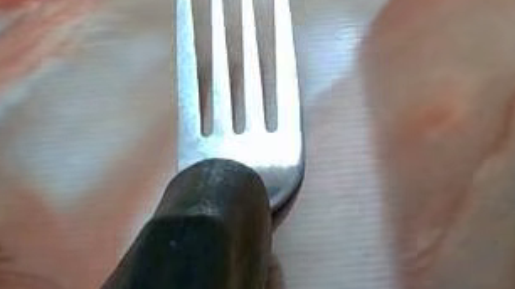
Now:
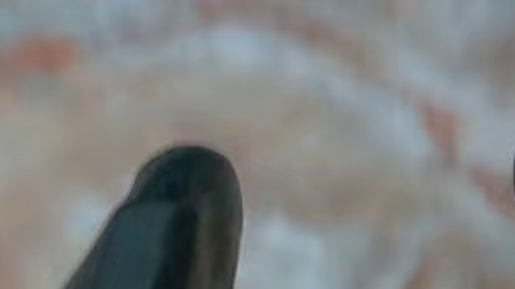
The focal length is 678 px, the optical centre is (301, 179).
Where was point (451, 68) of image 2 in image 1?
out of view
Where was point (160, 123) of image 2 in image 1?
out of view
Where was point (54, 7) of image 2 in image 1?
out of view
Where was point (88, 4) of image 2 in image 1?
out of view
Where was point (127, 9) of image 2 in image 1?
out of view
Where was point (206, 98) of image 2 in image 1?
out of view
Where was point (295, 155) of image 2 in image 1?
out of view
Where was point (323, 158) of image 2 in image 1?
out of view
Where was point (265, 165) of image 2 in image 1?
out of view
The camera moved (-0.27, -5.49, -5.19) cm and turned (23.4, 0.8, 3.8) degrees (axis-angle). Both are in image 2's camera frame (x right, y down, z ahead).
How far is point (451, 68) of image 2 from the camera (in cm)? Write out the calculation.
Match in image 1: out of view, so can't triangulate
Depth by eye ≈ 37.9 cm
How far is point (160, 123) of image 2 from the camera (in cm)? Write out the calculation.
Match in image 1: out of view, so can't triangulate
Depth by eye ≈ 35.7 cm
